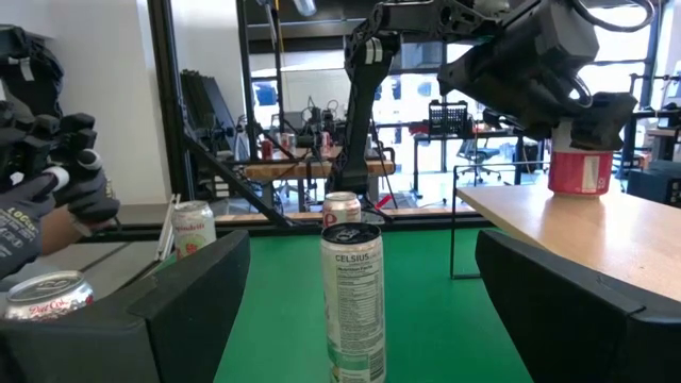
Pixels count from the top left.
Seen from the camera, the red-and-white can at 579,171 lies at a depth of 420mm.
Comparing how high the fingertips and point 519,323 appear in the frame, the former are higher.
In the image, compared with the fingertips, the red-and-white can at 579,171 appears higher.
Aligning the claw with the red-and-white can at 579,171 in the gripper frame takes 283mm right and 70mm down.
